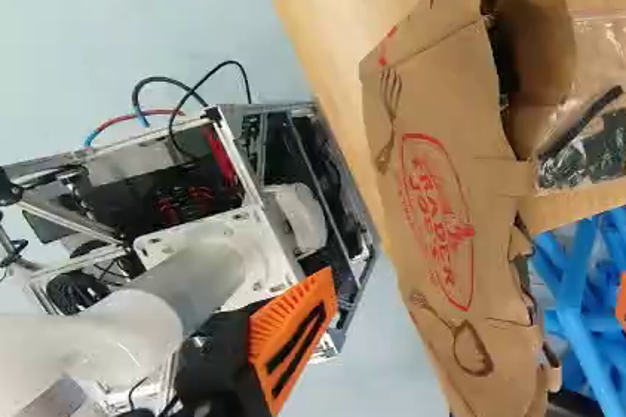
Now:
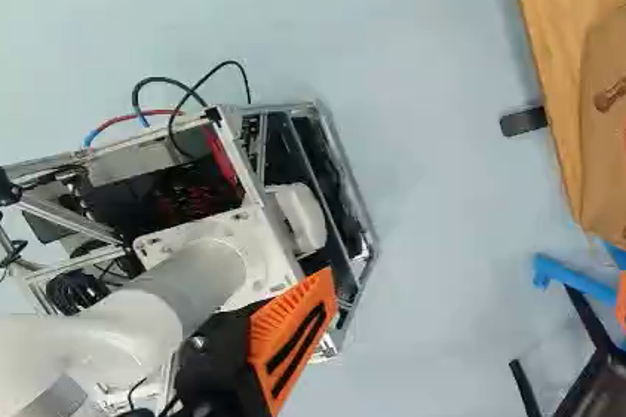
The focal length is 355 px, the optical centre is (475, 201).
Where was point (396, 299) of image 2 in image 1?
hidden
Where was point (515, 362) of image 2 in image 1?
hidden
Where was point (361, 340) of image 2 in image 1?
hidden
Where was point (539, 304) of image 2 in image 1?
hidden
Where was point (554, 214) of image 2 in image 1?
hidden
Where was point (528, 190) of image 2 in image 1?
hidden
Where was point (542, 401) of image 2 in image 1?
hidden
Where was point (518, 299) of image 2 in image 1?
hidden
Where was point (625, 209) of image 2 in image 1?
[413, 269]
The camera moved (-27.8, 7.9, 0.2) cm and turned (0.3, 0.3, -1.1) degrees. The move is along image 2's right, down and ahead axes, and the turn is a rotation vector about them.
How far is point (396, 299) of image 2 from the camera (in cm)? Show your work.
Match in image 1: hidden, so can't triangulate
Depth: about 132.3 cm
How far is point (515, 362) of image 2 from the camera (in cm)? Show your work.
Match in image 1: hidden, so can't triangulate
Depth: about 142.2 cm
